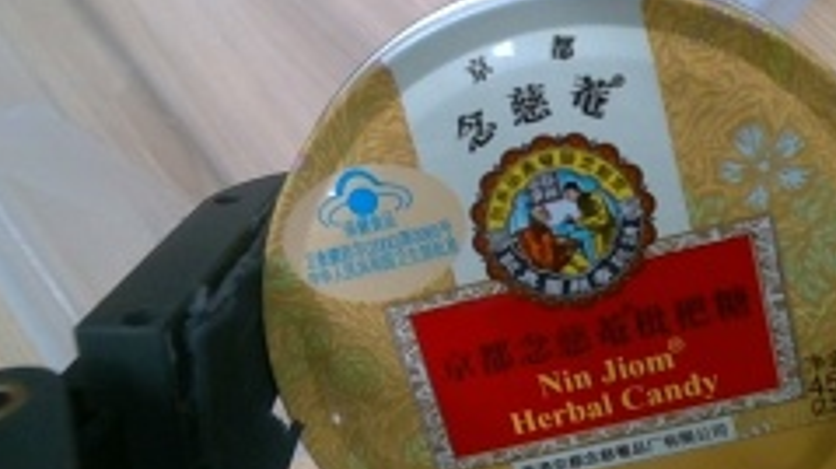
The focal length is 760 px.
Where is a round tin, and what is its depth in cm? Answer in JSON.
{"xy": [596, 274], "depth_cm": 6.7}
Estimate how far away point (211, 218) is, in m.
0.081
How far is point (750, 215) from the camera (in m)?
0.066
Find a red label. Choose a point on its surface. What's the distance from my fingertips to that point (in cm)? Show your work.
Where the fingertips would meet: at (569, 205), depth ≈ 11.2 cm
Red label: at (543, 372), depth ≈ 7.0 cm
Ahead = object depth - fingertip depth = 7.0 - 11.2 = -4.2 cm
Right of the fingertips ≈ -0.6 cm
Down from the fingertips ≈ 1.3 cm
Distance = √(ahead² + right² + down²) = √((-4.2)² + (-0.6)² + 1.3²) = 4.4 cm
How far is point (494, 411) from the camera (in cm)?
7.1
